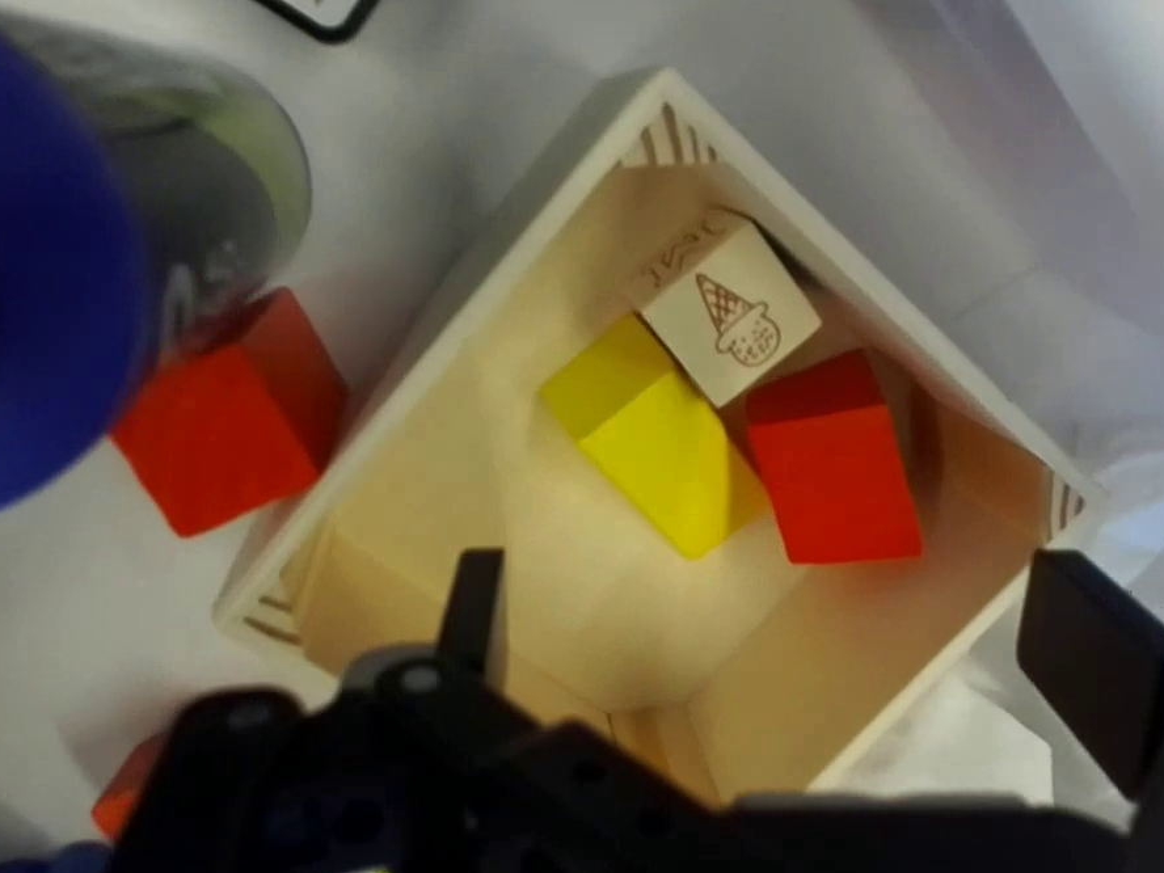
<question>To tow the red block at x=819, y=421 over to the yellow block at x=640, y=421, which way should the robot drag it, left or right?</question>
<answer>left</answer>
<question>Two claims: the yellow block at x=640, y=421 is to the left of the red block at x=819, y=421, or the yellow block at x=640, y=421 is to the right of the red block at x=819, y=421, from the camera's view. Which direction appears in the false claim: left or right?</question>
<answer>right</answer>
